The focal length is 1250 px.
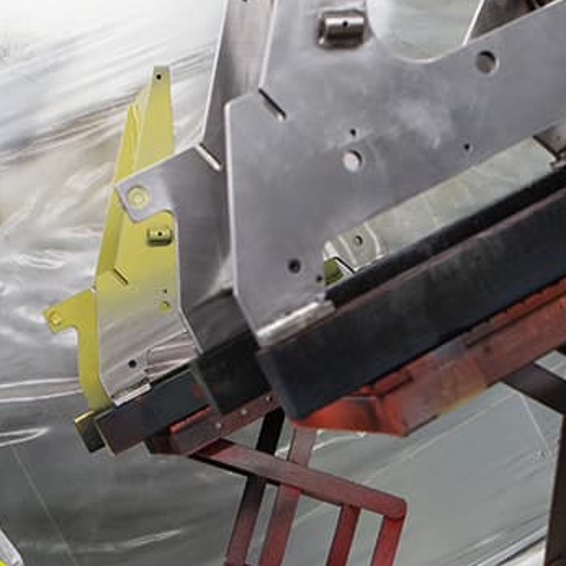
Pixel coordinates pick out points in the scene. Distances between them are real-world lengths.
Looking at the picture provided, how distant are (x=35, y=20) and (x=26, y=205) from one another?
42 centimetres

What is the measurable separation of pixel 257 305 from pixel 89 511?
172 cm

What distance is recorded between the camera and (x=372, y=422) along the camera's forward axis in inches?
48.8

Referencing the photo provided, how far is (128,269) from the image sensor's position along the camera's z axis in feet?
6.83

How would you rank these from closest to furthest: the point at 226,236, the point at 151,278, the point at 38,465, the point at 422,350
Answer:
1. the point at 422,350
2. the point at 226,236
3. the point at 151,278
4. the point at 38,465

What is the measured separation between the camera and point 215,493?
295cm

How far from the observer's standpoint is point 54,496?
2819 mm

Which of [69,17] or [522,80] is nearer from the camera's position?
[522,80]

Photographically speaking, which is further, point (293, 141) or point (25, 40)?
point (25, 40)

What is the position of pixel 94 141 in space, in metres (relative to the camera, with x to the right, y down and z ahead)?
(-0.44, -0.32, 2.89)

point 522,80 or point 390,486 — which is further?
point 390,486

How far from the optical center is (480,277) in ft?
4.15

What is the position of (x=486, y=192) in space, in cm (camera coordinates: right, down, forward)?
(51, -22, 325)

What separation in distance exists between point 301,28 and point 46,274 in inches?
64.5

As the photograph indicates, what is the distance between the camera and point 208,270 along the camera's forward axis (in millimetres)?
1499

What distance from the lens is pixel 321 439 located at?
10.0 ft

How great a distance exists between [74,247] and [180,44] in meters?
0.54

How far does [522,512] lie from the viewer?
318 centimetres

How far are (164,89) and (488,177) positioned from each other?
1329mm

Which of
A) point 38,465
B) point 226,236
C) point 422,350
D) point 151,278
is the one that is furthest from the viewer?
point 38,465

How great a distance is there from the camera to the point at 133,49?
2940 millimetres

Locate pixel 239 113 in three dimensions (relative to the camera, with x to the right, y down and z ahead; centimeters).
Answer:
(-4, -17, 126)

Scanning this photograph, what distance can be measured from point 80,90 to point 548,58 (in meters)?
1.72
